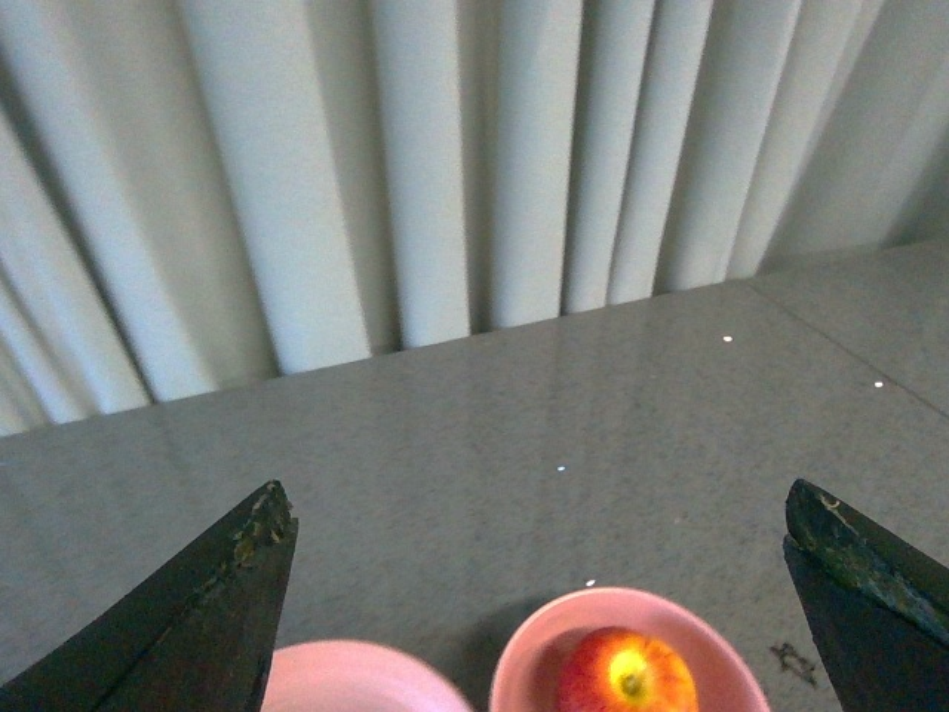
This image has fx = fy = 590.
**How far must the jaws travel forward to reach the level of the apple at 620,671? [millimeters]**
97 mm

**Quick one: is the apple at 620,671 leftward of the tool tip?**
No

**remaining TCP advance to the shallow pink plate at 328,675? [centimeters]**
12.2 cm

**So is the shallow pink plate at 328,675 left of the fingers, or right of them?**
Left

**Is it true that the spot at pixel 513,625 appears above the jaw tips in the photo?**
No

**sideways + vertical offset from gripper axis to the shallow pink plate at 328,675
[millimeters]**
Left: 91 mm and down: 248 mm

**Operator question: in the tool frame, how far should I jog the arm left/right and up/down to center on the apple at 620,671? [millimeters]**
Right: 63 mm and down: 206 mm

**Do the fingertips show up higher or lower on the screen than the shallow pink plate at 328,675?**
Higher

